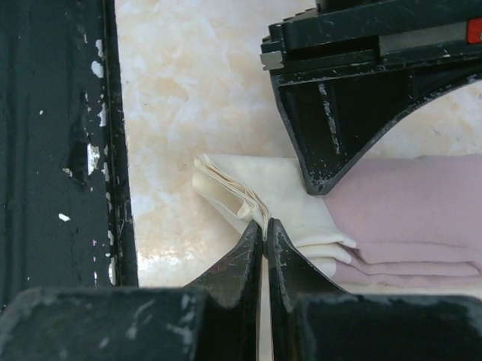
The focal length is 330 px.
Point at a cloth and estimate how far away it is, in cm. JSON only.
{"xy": [427, 221], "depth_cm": 21.7}
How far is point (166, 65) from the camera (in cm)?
21.8
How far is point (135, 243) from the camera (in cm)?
18.1
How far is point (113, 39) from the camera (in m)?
0.214
